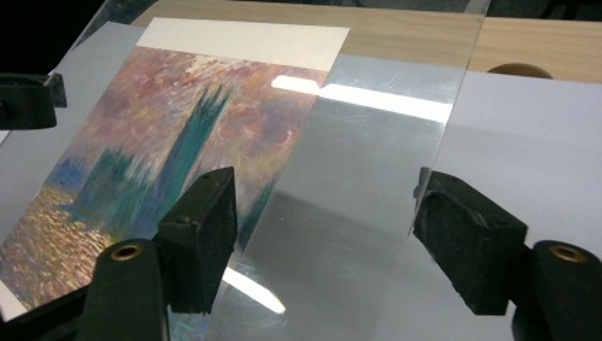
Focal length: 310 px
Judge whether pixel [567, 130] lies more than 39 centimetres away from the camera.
No

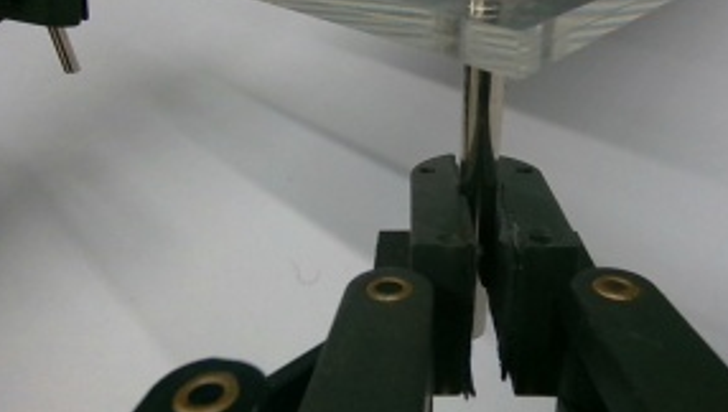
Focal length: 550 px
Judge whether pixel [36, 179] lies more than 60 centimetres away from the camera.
No

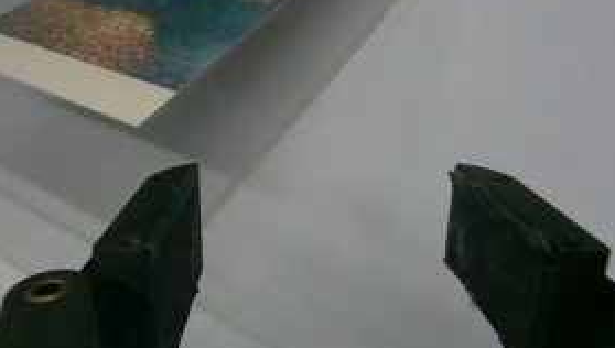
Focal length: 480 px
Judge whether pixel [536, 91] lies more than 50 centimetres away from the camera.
No

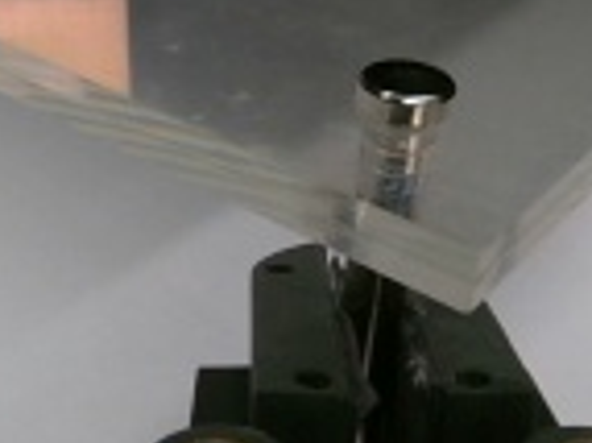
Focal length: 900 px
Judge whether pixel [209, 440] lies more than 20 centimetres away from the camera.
No

